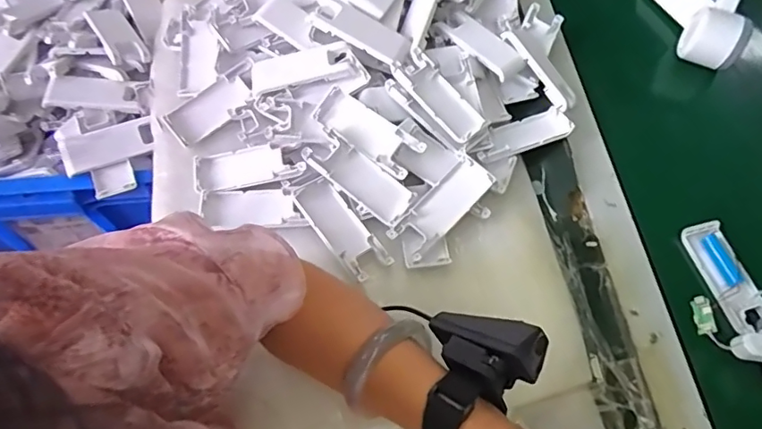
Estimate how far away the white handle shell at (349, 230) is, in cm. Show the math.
Endpoints: (293, 190), (368, 278)
Actual span ≈ 10.2 cm
Span in pixels = √((368 - 293)² + (278 - 190)²) = 116 px
Focal length ≈ 530 px
Depth = focal length × actual span / span in pixels = 530 × 10.2 / 116 = 46.6 cm
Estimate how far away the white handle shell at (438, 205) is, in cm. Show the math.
Endpoints: (487, 170), (406, 263)
Actual span ≈ 11.1 cm
Span in pixels = √((487 - 406)² + (263 - 170)²) = 123 px
Depth = focal length × actual span / span in pixels = 530 × 11.1 / 123 = 47.8 cm
